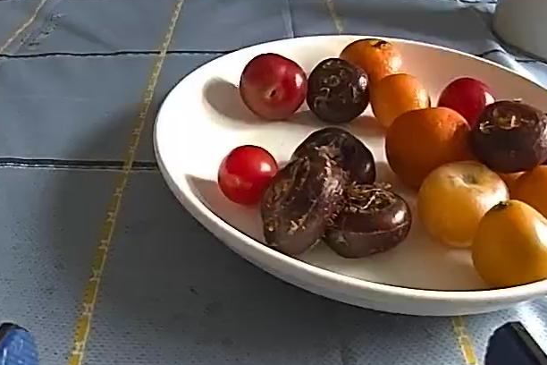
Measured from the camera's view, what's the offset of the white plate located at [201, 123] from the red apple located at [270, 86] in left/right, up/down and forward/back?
Left by 3.9 cm, down by 2.3 cm and back by 1.1 cm
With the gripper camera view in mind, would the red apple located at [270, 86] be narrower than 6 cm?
Yes
